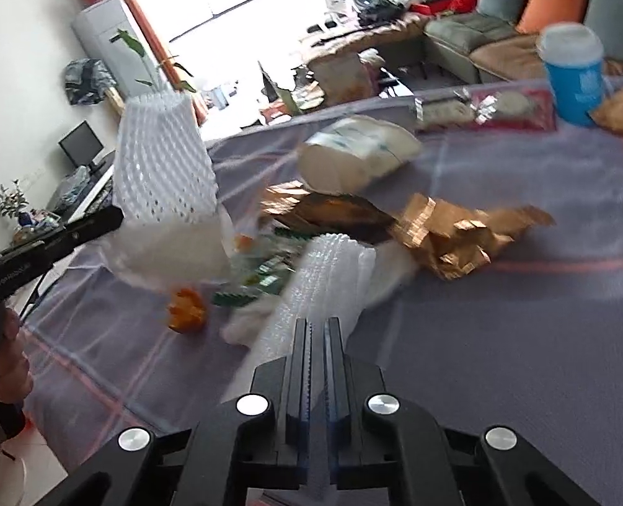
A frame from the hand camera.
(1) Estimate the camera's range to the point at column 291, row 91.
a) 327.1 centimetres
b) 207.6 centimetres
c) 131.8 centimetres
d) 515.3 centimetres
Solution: c
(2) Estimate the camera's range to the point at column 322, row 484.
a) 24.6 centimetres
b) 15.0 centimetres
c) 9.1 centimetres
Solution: b
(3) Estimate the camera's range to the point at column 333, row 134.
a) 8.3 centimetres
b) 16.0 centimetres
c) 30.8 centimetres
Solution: c
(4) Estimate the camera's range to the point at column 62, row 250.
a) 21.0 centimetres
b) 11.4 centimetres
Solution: a
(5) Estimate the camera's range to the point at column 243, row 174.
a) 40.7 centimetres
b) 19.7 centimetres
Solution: a
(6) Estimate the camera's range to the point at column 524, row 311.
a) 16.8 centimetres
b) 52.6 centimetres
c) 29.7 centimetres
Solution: a
